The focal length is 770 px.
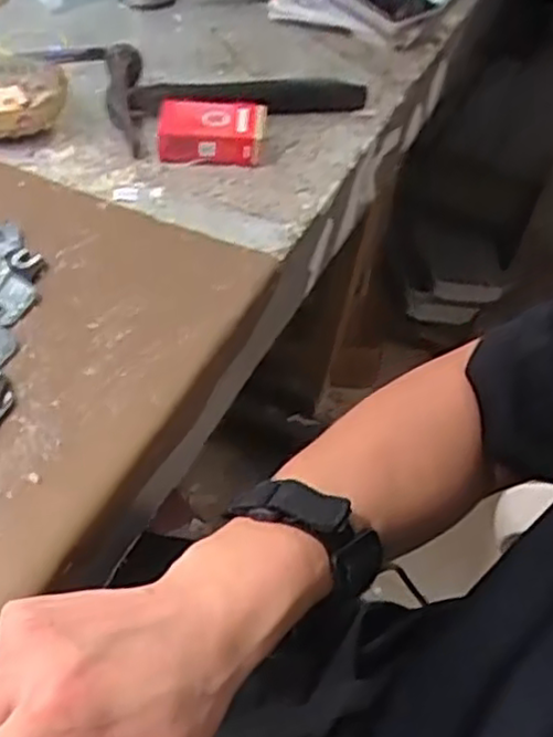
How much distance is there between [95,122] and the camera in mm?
740

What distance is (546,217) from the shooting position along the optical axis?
162.5 cm

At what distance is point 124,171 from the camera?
0.682 metres

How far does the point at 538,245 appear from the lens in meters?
1.653

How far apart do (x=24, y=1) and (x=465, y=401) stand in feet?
2.435

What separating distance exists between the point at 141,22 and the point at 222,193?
33.9cm

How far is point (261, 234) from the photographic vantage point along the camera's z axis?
633 millimetres

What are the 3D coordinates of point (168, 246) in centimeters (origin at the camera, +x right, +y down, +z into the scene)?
(-8.4, -8.8, 60.6)

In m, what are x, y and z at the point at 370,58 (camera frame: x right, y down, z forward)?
(0.085, -0.296, 0.869)

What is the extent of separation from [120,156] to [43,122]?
7.2 cm

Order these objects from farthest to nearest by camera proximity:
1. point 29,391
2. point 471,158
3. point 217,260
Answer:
point 471,158 → point 217,260 → point 29,391

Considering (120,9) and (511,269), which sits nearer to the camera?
(120,9)

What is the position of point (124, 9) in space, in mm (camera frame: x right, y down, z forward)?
(-175, -385, 935)

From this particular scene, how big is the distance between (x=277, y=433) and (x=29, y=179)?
76.6 cm

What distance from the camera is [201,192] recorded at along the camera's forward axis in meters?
0.665

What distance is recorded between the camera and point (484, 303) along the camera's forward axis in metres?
1.686

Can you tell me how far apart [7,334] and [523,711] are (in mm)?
390

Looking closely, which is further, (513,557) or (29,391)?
(29,391)

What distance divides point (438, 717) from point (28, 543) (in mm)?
233

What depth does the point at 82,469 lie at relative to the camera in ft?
1.460

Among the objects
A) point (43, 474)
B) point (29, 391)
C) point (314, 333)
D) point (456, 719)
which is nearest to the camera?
point (456, 719)

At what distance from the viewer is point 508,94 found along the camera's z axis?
142.5cm

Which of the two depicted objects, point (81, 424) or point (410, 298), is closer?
point (81, 424)
